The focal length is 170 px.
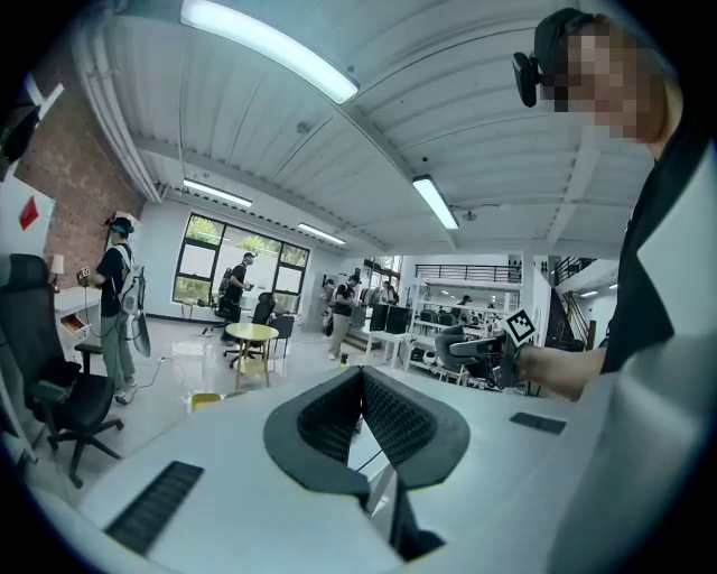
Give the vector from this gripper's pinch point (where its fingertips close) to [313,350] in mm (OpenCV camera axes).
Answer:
(-1057, 1420, 3438)

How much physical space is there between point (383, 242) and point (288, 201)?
288.6cm

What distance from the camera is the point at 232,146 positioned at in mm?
1556

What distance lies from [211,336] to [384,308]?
3.60 meters

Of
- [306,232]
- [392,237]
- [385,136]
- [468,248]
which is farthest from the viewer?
[306,232]

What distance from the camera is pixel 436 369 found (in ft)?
9.69

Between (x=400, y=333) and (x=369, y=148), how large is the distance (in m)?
2.92

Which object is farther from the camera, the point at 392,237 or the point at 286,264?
the point at 286,264

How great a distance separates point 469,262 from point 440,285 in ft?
8.97

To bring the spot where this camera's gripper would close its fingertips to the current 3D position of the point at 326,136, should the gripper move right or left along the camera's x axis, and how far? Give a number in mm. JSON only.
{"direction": "left", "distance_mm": 384}

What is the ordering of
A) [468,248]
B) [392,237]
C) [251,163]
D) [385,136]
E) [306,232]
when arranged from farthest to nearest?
1. [306,232]
2. [392,237]
3. [468,248]
4. [251,163]
5. [385,136]

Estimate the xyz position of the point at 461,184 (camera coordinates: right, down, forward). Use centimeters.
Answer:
(136.5, -135.6, 190.5)

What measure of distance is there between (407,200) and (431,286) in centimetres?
229.4

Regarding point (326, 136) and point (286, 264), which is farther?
point (286, 264)

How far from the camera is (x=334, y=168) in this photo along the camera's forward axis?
2061 mm

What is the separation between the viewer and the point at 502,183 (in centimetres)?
161.1

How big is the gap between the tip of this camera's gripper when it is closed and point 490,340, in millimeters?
307

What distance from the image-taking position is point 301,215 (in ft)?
12.56

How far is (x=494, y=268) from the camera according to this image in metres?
5.14

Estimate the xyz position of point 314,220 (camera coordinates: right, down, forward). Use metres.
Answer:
(-1.157, -1.606, 4.021)

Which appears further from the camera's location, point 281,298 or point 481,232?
point 281,298

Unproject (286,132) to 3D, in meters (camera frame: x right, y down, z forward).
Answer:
(-0.844, -1.728, 1.453)

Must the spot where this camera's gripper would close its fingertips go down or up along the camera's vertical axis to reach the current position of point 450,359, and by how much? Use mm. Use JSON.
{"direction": "down", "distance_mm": 106}

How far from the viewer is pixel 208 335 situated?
275.2 centimetres

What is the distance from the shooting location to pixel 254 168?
2081mm

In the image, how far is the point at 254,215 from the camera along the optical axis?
3.96 meters

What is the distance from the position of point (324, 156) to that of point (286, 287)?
4196 millimetres
